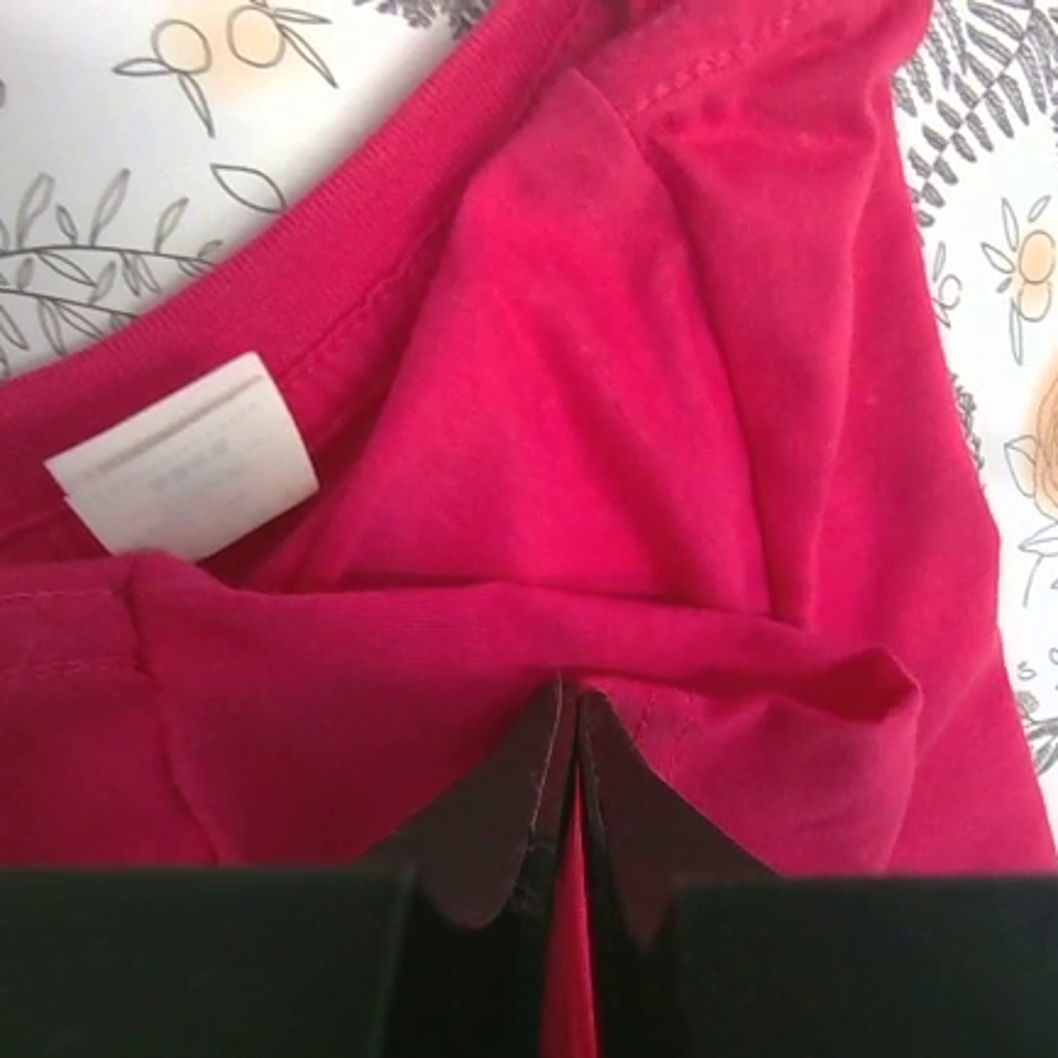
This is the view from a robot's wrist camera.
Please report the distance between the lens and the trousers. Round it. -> I can't tell, because I don't see any trousers.
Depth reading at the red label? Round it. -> I can't tell, because I don't see any red label.
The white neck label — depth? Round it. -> 11 cm
